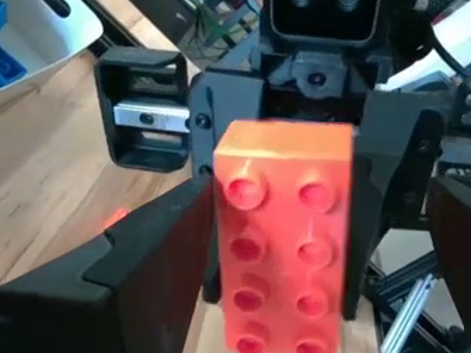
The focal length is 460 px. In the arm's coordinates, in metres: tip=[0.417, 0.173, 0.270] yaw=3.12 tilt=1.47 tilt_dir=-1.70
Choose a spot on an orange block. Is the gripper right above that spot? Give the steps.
Orange block: at (282, 160)
Where the gripper would land: (301, 219)
Error right in the image ≈ -0.013 m
Error up in the image ≈ 0.007 m
Image right, in the arm's axes = (cos(yaw), sin(yaw)) = (cos(3.12), sin(3.12)) = (-1.000, 0.022)
Image up, in the arm's axes = (-sin(yaw), cos(yaw)) = (-0.022, -1.000)
Move = error right * image right + error up * image up = -0.013 * (-1.000, 0.022) + 0.007 * (-0.022, -1.000) = (0.013, -0.007) m
Goal = tip + move = (0.417, 0.173) + (0.013, -0.007) = (0.430, 0.166) m
Length of the move = sqrt(0.013^2 + (-0.007)^2) = 0.015 m
Lined up (within 0.02 m)? 0.015 < 0.02, so yes
